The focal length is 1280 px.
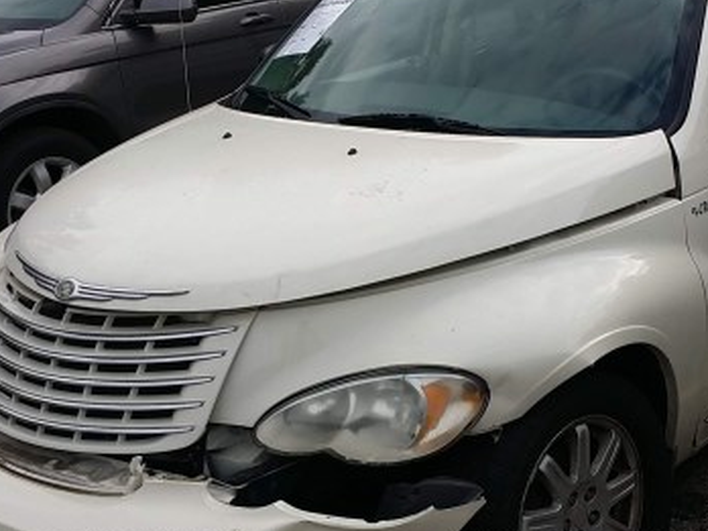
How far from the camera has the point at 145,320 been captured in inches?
114

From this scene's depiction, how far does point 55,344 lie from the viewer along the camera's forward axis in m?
3.01

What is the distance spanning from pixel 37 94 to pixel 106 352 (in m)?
3.68

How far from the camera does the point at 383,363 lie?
278 cm

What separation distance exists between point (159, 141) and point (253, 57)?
330 cm

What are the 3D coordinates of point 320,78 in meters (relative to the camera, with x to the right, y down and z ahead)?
(-0.11, -0.60, 4.15)

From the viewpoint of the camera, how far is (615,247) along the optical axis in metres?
3.20

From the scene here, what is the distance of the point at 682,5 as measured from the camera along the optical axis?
147 inches

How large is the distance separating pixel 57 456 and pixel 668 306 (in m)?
1.53

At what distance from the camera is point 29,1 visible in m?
6.83

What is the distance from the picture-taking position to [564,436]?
297cm

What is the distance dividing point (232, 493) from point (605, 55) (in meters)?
1.75

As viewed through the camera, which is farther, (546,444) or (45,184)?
(45,184)

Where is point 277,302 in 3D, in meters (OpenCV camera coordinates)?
(-0.17, 0.08, 2.83)

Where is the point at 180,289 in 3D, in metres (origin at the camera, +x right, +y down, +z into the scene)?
(-0.38, 0.05, 2.87)

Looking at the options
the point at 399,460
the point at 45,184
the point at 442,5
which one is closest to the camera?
the point at 399,460

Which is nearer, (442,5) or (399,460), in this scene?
(399,460)

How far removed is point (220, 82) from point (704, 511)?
4041 millimetres

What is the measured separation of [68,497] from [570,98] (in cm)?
174

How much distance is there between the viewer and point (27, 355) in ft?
10.1

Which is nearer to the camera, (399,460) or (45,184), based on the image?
(399,460)

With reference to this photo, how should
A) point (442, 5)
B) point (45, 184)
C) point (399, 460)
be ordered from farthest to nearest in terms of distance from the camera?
point (45, 184), point (442, 5), point (399, 460)

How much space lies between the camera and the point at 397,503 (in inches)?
105
